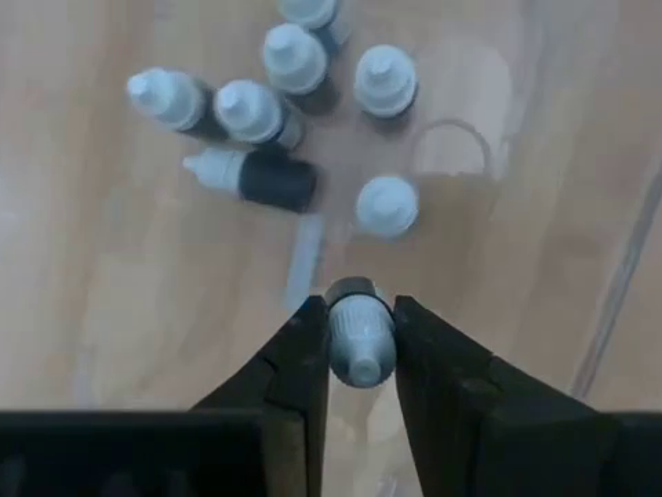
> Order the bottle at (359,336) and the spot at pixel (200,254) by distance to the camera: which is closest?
The bottle at (359,336), by the look of it.
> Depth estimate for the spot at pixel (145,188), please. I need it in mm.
It's about 186 mm away.
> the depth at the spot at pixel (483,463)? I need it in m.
Estimated at 0.061 m.
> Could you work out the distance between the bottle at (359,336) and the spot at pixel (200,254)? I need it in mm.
The distance is about 113 mm.
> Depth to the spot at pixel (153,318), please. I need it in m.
0.190 m or so.
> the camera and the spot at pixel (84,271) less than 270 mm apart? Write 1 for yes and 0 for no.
1
